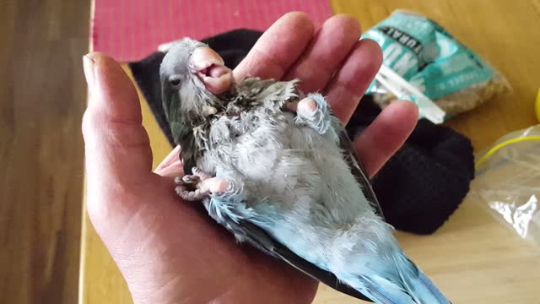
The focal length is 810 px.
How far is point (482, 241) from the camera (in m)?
0.453
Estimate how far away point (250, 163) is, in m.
0.359
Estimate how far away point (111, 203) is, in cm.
36.5
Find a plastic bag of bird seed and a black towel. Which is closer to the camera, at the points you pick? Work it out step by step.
Plastic bag of bird seed: at (429, 67), depth ~ 51.9 cm
Black towel: at (397, 181), depth ~ 46.7 cm
Compare the depths: 46.7 < 51.9
Closer: black towel
